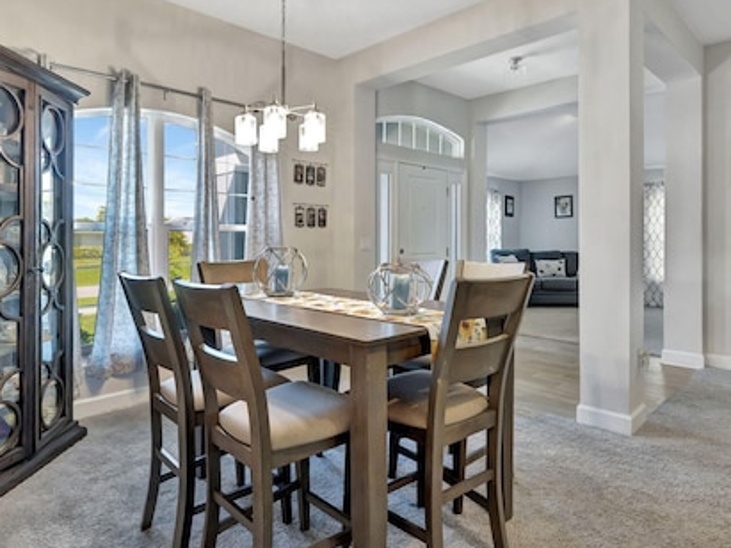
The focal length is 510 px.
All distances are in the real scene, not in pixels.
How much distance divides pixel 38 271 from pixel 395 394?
1869mm

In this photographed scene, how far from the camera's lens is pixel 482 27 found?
3409 millimetres

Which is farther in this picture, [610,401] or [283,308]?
[610,401]

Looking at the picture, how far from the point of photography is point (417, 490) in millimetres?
2147

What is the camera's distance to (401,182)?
5.25m

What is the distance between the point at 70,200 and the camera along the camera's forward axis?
9.04 ft

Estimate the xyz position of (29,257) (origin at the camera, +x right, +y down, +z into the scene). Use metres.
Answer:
(-1.58, -0.08, 2.42)

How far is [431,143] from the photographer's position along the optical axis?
18.6 feet

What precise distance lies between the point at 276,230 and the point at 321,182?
0.71 m

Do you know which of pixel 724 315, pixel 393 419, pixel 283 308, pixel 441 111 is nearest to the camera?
pixel 393 419

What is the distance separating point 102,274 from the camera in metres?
3.19

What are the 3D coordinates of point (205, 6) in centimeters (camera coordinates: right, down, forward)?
(-111, -187, 350)

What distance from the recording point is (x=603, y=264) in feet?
9.52

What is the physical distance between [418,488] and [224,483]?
899 millimetres

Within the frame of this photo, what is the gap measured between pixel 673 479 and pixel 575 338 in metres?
3.38

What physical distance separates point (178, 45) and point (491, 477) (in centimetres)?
336

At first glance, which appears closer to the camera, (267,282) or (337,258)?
(267,282)

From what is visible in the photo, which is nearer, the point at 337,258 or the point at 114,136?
the point at 114,136

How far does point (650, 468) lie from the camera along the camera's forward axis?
2.44 metres

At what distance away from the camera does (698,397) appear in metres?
3.47

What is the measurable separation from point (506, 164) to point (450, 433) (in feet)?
28.4

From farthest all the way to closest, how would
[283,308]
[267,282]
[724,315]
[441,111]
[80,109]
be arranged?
[441,111] → [724,315] → [80,109] → [267,282] → [283,308]

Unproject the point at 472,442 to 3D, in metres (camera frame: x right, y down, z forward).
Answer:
(0.59, 0.92, 2.83)
